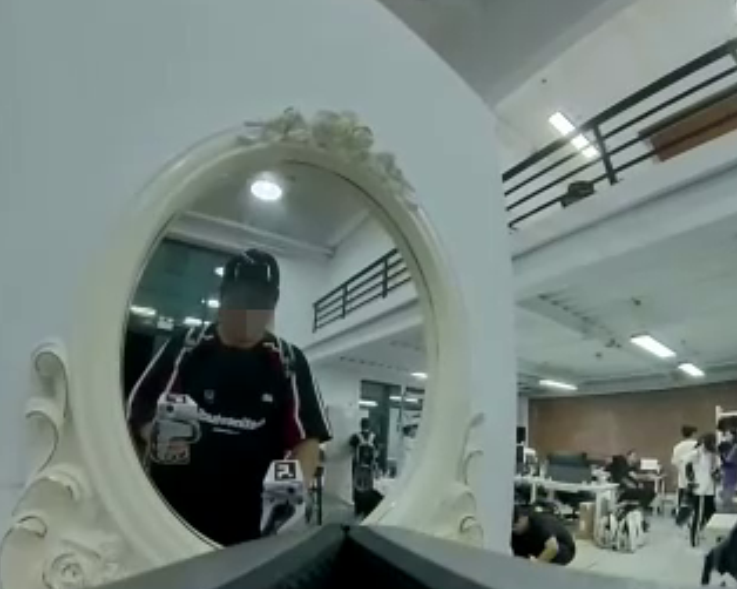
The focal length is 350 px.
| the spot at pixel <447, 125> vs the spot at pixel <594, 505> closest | The spot at pixel <447, 125> |
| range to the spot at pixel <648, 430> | 4.93 metres |
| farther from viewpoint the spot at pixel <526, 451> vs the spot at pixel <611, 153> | The spot at pixel <526, 451> |
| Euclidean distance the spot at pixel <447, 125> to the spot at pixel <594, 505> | 5.10 metres |
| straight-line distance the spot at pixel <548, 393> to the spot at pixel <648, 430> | 1.94 metres |
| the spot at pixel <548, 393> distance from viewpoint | 5.51 metres |
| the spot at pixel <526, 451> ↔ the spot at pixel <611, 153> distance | 4.58 metres |
